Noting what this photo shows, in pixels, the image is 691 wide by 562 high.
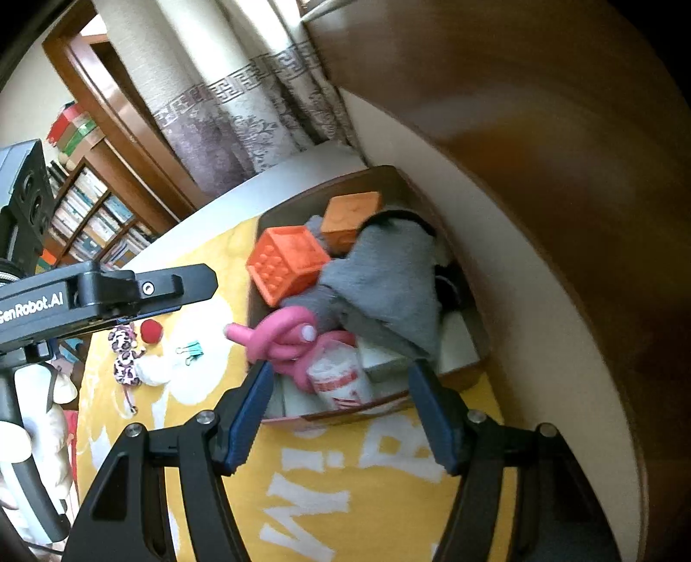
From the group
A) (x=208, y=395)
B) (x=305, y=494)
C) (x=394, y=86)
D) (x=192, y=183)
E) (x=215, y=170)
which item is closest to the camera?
(x=394, y=86)

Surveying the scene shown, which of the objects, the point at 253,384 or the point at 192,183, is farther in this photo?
the point at 192,183

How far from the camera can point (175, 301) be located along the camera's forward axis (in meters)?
0.11

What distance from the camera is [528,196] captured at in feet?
0.25

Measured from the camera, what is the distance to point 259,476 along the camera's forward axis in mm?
194

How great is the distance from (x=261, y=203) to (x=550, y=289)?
0.45 meters

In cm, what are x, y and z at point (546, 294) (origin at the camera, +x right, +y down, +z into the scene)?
(9.7, 0.0, 9.7)

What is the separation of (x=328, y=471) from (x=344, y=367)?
98mm

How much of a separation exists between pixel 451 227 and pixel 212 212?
0.50m

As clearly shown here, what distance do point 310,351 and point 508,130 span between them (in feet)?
0.62

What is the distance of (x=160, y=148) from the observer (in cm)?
119.1

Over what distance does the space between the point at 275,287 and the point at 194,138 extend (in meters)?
0.51

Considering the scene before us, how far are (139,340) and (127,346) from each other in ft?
0.09

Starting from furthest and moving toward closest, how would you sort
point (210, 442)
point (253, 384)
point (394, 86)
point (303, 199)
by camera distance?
point (303, 199) → point (394, 86) → point (253, 384) → point (210, 442)

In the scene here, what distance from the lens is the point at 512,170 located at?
0.254ft

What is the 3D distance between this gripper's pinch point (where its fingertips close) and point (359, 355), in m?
0.05

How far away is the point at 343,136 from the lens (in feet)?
1.27

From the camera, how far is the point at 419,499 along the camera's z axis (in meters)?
0.15

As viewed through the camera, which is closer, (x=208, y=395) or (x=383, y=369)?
(x=383, y=369)

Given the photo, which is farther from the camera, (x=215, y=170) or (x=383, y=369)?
(x=215, y=170)

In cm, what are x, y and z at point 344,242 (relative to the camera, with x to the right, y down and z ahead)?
(0.5, -5.1, 25.3)

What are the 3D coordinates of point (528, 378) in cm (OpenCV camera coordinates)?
(12.2, 5.3, 13.4)

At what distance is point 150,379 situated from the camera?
0.893 feet

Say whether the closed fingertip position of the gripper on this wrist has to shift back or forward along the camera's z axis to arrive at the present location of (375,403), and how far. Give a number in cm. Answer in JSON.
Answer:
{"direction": "forward", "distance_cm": 2.1}

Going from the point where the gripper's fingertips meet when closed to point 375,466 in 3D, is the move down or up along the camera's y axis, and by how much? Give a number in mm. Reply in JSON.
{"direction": "down", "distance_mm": 94}

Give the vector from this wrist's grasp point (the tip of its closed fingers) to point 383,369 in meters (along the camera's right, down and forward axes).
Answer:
(0.029, 0.015, 0.048)

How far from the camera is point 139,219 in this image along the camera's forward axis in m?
1.16
